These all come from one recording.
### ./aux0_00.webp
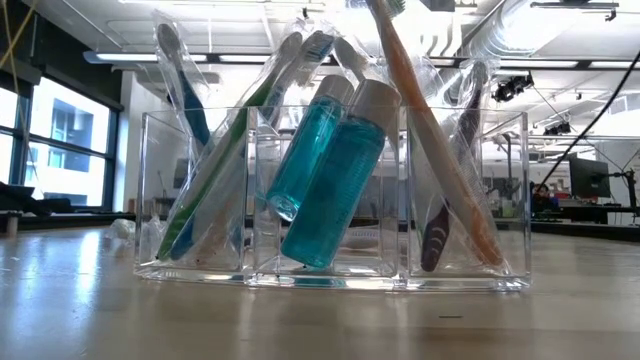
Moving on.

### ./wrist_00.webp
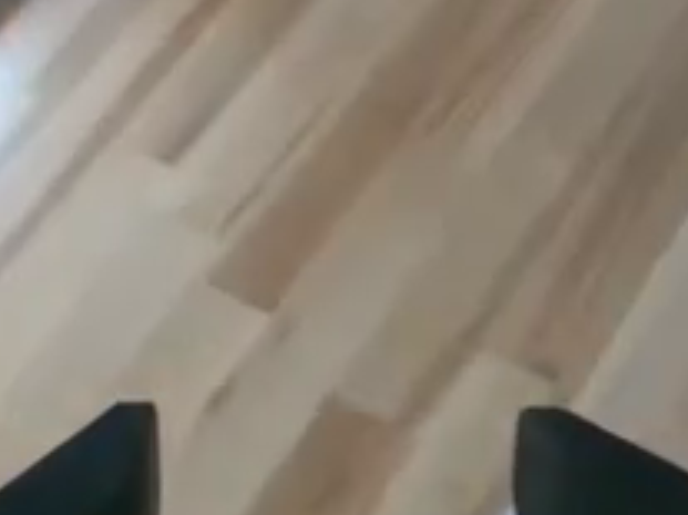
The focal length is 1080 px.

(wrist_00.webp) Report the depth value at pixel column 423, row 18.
563 millimeters.
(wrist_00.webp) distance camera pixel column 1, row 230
536 millimeters.
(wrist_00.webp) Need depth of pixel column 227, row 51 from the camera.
574 millimeters.
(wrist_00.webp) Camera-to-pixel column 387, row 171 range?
516 millimeters.
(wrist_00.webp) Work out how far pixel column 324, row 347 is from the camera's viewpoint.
473 millimeters.
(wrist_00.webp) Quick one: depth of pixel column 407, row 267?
487 millimeters.
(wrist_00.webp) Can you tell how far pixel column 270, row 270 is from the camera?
497 millimeters.
